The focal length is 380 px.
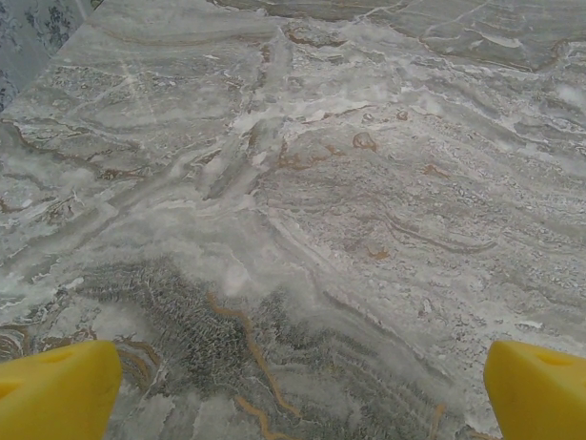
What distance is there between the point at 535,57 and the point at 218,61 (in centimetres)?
22.7

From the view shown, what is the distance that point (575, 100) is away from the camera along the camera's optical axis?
233 millimetres

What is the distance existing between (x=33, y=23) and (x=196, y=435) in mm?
390

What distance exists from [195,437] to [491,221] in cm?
15.9

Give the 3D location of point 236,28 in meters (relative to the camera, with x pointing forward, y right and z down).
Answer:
(0.300, -0.045, -0.154)

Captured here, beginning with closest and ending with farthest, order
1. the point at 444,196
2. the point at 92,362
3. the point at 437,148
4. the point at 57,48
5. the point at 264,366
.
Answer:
the point at 92,362, the point at 264,366, the point at 444,196, the point at 437,148, the point at 57,48

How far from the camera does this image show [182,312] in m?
0.159

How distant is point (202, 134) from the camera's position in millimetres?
225

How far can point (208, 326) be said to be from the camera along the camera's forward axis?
155 millimetres

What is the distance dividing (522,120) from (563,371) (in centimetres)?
19.6

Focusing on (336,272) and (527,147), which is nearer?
(336,272)

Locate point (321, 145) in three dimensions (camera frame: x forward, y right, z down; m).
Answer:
(0.216, 0.016, -0.043)

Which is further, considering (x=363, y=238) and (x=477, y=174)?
(x=477, y=174)

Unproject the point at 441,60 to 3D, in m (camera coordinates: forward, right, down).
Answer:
(0.264, 0.106, -0.113)

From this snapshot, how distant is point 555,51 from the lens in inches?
10.50

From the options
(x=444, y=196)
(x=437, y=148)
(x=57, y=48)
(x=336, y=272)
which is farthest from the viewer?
(x=57, y=48)

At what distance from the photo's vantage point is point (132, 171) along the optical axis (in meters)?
0.209

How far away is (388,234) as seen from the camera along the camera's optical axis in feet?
0.586

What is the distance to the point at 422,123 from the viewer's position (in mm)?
225

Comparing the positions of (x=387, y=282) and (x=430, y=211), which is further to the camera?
(x=430, y=211)

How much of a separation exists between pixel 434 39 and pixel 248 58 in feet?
0.465

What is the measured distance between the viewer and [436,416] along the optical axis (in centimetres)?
13.2

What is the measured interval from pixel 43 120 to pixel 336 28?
22.1cm
